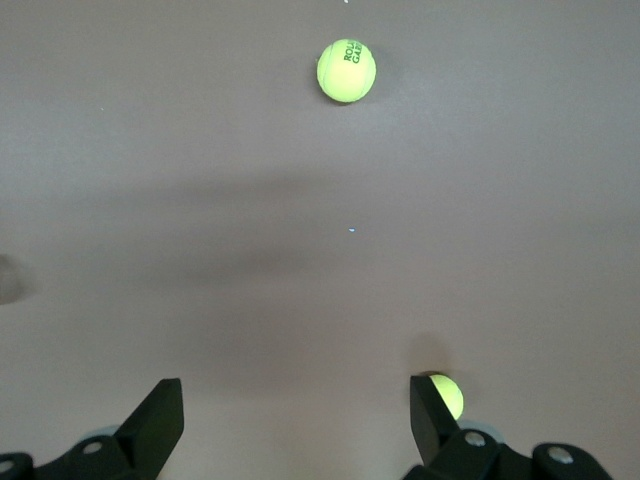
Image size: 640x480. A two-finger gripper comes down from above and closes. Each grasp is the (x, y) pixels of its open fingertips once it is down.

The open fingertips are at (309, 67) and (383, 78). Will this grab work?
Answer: Yes

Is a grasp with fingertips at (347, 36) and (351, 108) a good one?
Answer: Yes

